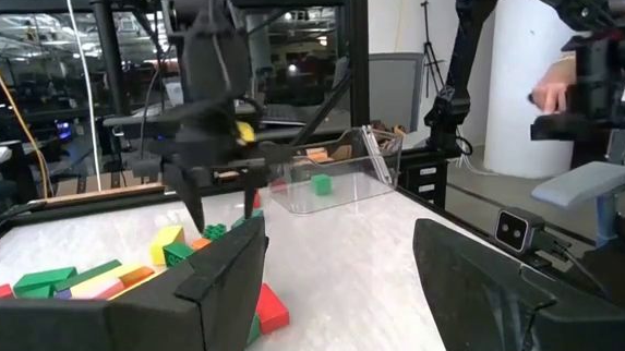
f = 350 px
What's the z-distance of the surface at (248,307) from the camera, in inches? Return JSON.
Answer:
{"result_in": 3.5}
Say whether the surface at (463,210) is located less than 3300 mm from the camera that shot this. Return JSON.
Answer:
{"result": true}
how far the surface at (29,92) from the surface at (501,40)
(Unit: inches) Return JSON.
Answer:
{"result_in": 153.6}
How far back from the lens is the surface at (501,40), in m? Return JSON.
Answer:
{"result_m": 2.779}
